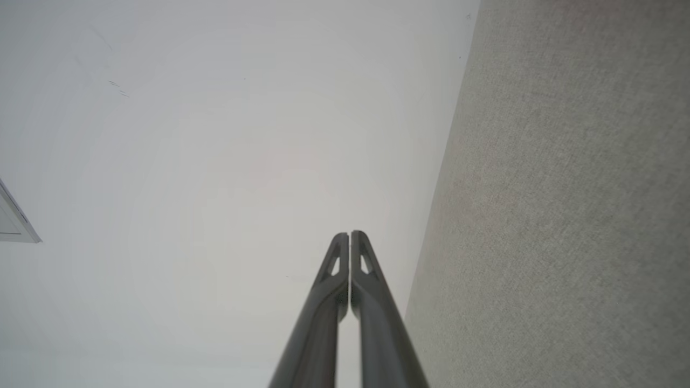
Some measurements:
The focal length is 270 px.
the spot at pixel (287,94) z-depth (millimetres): 494
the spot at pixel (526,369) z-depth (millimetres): 194
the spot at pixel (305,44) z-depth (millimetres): 466
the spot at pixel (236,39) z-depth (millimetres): 456
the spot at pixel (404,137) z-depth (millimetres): 536
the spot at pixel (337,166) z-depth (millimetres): 552
